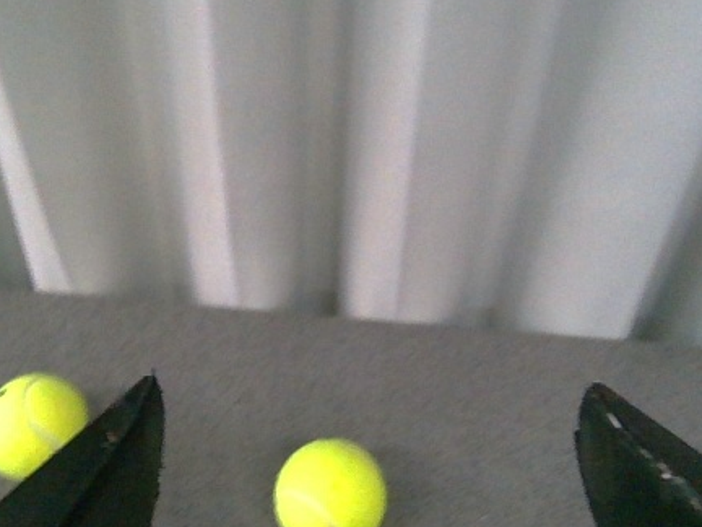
depth from camera for the surface at [251, 111]
Answer: approx. 47.8 centimetres
depth from camera for the surface at [543, 31]
Answer: approx. 46.7 centimetres
depth from camera for the surface at [5, 350]
Answer: approx. 54.1 centimetres
depth from camera for the surface at [459, 324]
Answer: approx. 62.6 centimetres
depth from camera for the surface at [49, 153]
Answer: approx. 50.9 centimetres
depth from camera for the surface at [166, 124]
Answer: approx. 51.2 centimetres
What's the depth to the surface at [671, 381]?
Answer: approx. 55.3 centimetres
